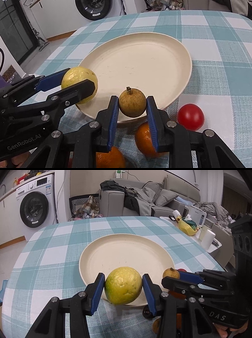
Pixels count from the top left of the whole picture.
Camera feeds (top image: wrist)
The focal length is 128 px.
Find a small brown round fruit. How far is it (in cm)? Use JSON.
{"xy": [132, 105], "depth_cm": 10.7}
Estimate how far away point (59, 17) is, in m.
1.552
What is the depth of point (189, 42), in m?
0.245
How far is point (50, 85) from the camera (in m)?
0.148
